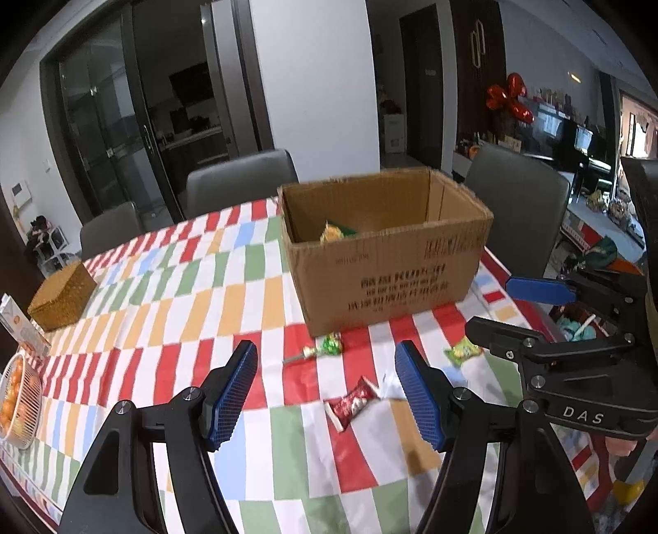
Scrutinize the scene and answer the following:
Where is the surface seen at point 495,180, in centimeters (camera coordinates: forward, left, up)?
(62.1, -53.4, 31.0)

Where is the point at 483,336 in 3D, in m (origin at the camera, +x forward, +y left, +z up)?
(0.123, -0.091, -0.033)

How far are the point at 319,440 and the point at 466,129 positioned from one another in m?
2.701

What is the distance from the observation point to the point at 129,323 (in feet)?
1.225

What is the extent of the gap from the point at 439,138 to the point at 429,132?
27.1 centimetres

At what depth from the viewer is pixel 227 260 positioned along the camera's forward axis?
472 millimetres

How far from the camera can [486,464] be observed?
6.67 inches

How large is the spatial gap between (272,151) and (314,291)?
0.640 meters

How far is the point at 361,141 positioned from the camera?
4.174 feet

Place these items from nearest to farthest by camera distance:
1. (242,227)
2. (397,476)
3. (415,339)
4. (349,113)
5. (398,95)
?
(397,476) < (415,339) < (242,227) < (349,113) < (398,95)

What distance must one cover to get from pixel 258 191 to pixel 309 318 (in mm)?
579

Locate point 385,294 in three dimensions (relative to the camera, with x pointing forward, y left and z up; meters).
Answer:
(0.281, -0.067, -0.017)

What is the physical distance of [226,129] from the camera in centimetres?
129.9

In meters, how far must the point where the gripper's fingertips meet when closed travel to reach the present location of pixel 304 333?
0.203

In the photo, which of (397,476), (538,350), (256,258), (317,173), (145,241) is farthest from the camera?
(317,173)

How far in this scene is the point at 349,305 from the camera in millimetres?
283

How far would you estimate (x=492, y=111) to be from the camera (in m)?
1.699

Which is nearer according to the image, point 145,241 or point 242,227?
point 242,227

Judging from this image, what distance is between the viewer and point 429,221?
1.250ft

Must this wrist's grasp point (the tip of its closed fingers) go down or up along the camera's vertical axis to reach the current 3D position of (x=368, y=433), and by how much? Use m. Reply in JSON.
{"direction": "down", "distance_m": 0.125}

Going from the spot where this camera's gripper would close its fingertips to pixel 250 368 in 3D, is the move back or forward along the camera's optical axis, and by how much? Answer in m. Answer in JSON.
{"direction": "back", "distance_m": 0.023}

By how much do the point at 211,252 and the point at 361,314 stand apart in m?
0.367

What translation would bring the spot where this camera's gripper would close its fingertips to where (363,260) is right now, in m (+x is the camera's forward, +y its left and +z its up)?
(0.108, -0.036, 0.053)

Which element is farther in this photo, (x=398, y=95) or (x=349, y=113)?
(x=398, y=95)

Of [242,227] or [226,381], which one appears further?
[242,227]

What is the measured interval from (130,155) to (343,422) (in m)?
1.807

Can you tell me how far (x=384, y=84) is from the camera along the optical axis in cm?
289.5
